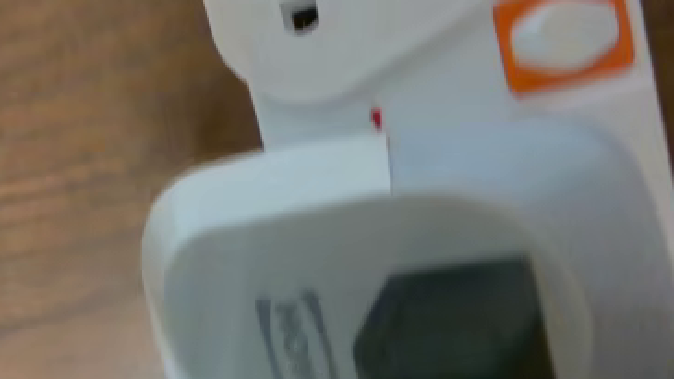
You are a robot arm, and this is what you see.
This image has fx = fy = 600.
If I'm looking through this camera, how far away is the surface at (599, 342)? 7.1 cm
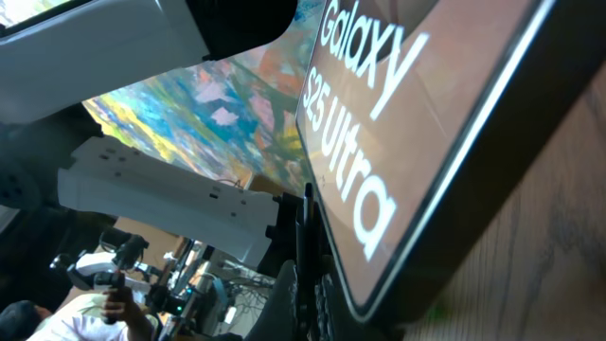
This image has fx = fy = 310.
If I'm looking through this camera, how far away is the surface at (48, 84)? 20.8 cm
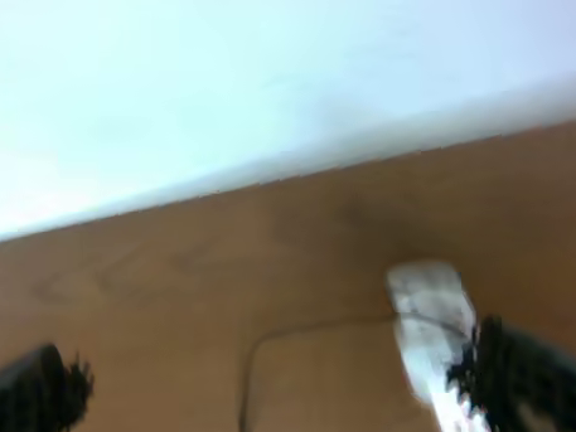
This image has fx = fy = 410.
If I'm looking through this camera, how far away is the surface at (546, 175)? 49.2 cm
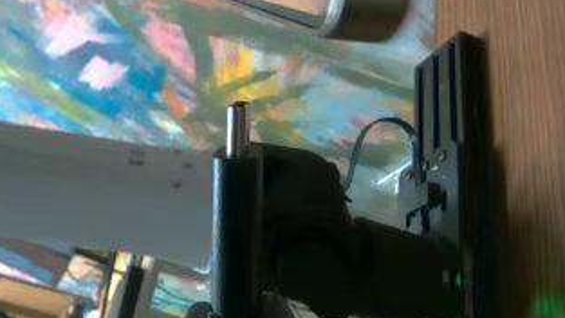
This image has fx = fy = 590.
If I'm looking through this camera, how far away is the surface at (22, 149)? 30.0 cm
